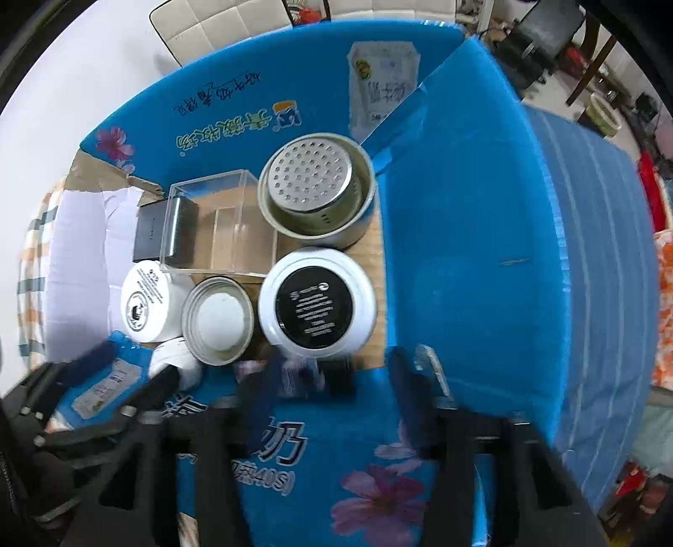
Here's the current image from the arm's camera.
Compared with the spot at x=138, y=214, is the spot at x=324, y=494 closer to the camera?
yep

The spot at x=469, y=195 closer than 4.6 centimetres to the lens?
nope

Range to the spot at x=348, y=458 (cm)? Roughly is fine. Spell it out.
eleven centimetres

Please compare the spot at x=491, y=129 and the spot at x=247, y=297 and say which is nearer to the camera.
the spot at x=491, y=129

